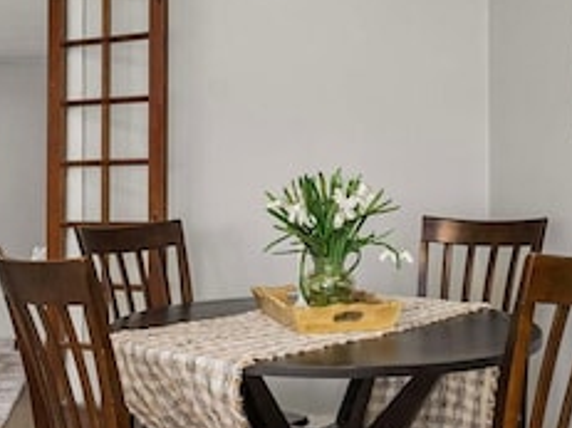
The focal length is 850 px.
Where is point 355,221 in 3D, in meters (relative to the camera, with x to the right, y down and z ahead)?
(0.17, 0.02, 2.40)

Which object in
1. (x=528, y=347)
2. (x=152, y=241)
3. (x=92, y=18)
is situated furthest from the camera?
(x=92, y=18)

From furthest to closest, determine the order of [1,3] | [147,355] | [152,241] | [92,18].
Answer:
[1,3]
[92,18]
[152,241]
[147,355]

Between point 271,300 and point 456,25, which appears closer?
point 271,300

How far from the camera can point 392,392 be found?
2.54 meters

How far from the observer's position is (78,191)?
365cm

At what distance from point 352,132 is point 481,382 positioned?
164cm

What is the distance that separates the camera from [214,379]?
187 cm

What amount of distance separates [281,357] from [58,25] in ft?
7.07

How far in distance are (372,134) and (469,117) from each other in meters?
0.43

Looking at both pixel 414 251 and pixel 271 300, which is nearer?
pixel 271 300

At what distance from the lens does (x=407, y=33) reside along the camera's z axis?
3.88 metres

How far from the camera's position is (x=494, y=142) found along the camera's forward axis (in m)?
3.93

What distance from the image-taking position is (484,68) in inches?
156

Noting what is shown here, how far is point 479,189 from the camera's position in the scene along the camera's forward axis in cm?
397

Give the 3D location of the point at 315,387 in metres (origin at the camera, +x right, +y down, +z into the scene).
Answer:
(0.11, 0.75, 3.82)

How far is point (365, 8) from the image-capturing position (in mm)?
3826

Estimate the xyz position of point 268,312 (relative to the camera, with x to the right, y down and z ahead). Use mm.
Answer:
(-59, 287, 2515)

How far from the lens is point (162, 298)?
3.08 m

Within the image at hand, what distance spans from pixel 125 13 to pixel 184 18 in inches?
10.2

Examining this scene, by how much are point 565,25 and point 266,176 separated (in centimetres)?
125

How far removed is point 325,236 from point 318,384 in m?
1.61

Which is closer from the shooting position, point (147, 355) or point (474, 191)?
point (147, 355)
